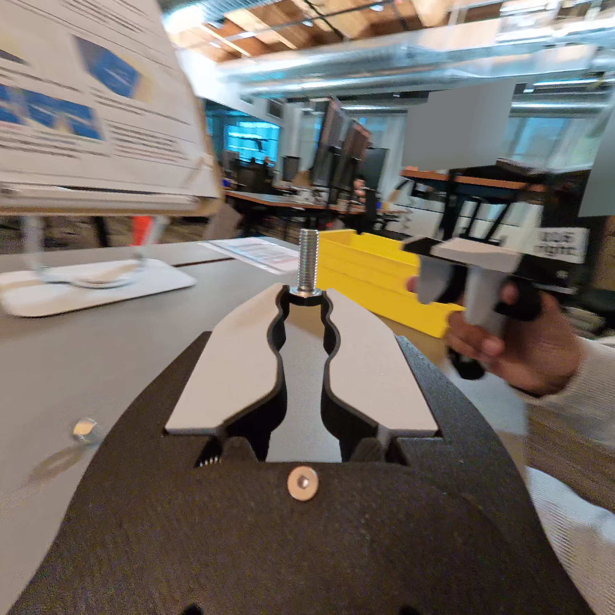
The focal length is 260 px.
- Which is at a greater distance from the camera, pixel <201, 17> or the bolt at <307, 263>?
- Pixel <201, 17>
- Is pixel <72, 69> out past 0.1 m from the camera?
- Yes
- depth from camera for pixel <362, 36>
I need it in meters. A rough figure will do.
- 4.5 m
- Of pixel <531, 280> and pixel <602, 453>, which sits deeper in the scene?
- Pixel <602, 453>
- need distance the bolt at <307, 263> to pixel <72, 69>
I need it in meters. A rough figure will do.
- 0.4 m
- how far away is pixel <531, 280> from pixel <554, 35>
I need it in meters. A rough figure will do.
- 4.9 m
